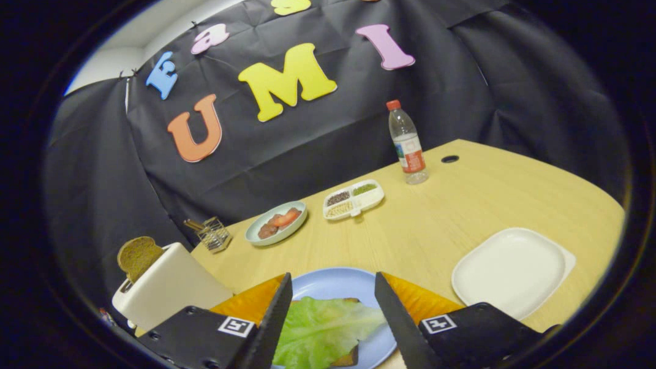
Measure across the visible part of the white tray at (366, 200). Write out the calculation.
Real size ≈ 16.9 cm
Opposite edges: (322, 211), (382, 190)
Size in pixels = √((382 − 322)² + (211 − 190)²) = 64 px
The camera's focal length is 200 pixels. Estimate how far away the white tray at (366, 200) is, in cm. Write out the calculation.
Distance from the camera = focal length × real size / size in pixels = 200 × 16.9 / 64 = 52.8 cm
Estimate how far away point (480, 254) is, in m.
0.188
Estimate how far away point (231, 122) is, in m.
0.723
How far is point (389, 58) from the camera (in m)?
0.659
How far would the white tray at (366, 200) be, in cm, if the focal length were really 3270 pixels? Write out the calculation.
Distance from the camera = focal length × real size / size in pixels = 3270 × 16.9 / 64 = 863.5 cm
